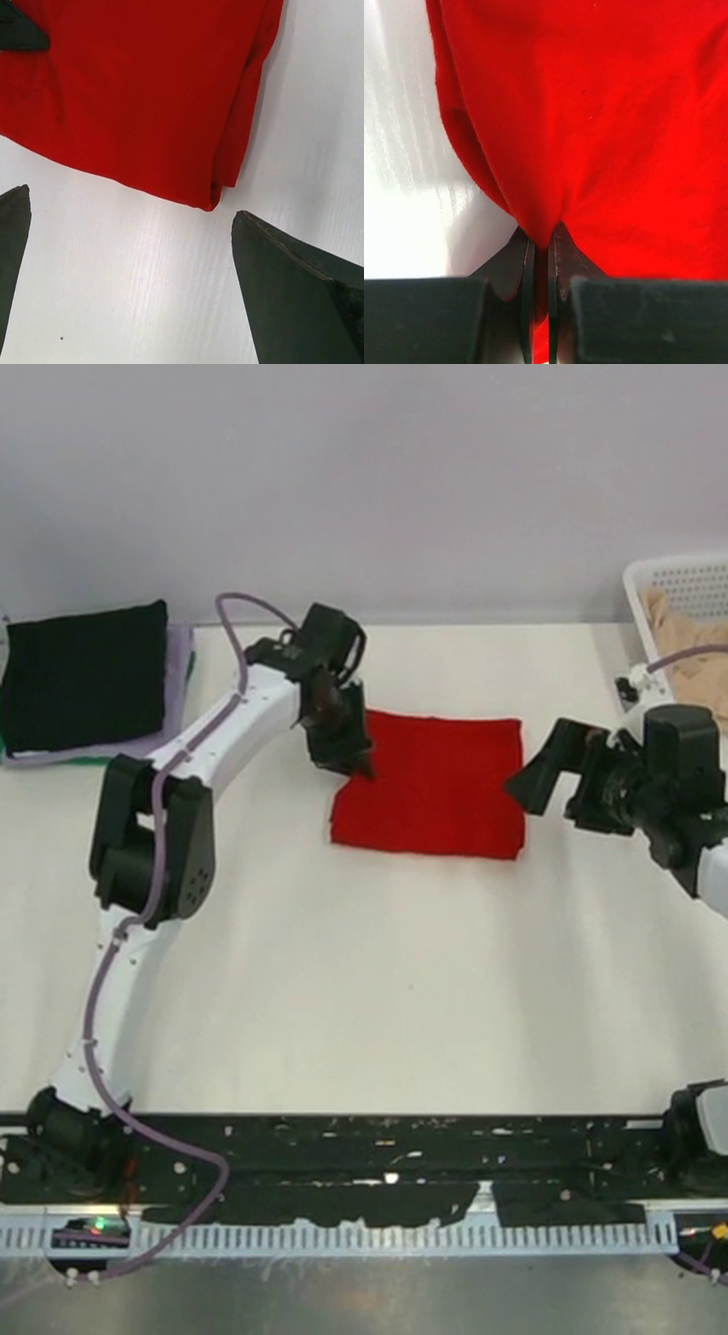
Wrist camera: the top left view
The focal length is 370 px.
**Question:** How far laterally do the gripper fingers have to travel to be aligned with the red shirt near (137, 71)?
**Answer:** right: 5 millimetres

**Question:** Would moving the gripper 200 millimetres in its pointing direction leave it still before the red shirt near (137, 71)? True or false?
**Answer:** false

